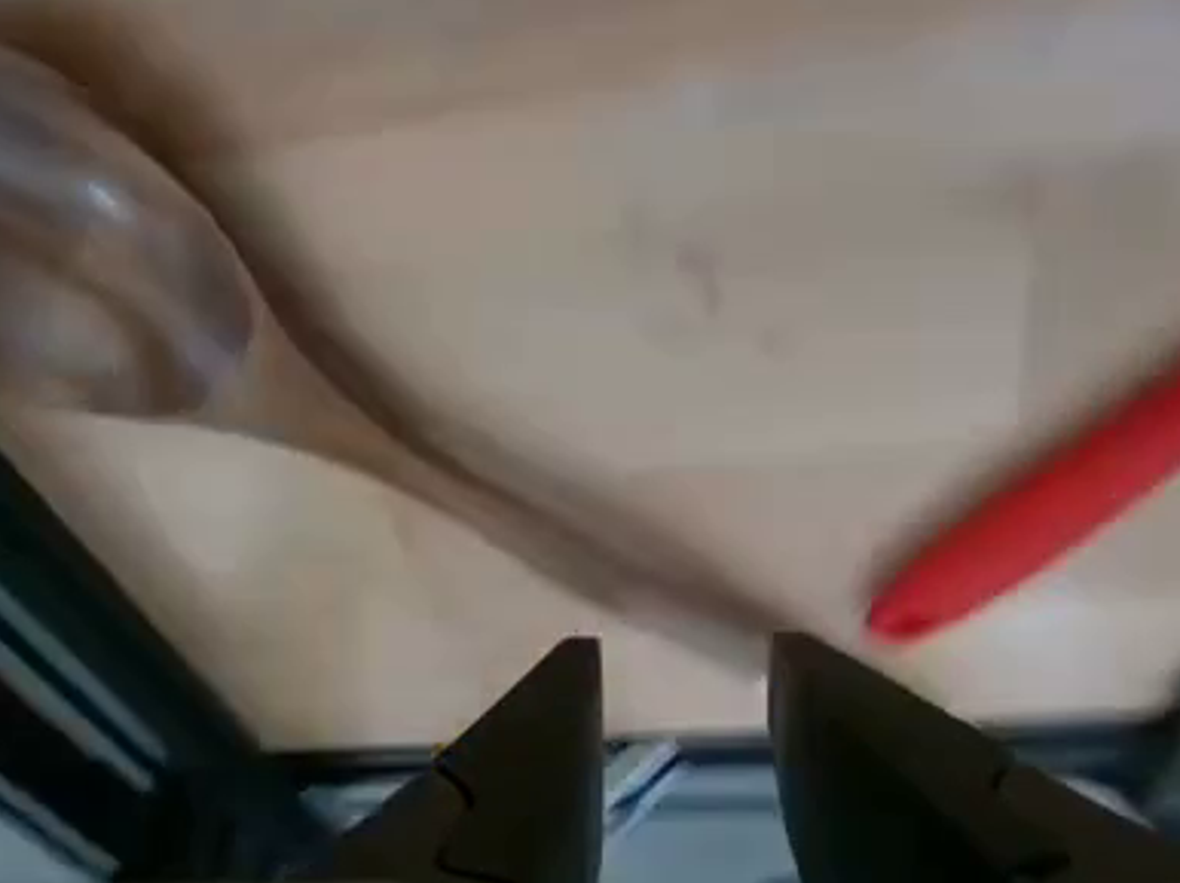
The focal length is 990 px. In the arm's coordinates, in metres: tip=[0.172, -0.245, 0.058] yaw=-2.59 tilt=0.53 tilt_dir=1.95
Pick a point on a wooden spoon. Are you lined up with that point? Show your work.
Wooden spoon: at (1, 227)
Going straight down, the gripper lands at: (695, 291)
Gap right in the image ≈ -0.098 m
Gap up in the image ≈ 0.016 m
Image right, in the arm's axes = (cos(yaw), sin(yaw)) = (cos(-2.59), sin(-2.59)) = (-0.852, -0.524)
Image up, in the arm's axes = (-sin(yaw), cos(yaw)) = (0.524, -0.852)
Move = gap right × image right + gap up × image up = -0.098 × (-0.852, -0.524) + 0.016 × (0.524, -0.852) = (0.092, 0.038) m
New position = tip + move = (0.172, -0.245) + (0.092, 0.038) = (0.264, -0.207) m
Distance to move = √(0.092² + 0.038²) = 0.100 m
Lined up (within 0.02 m)? 0.100 ≥ 0.02, so no
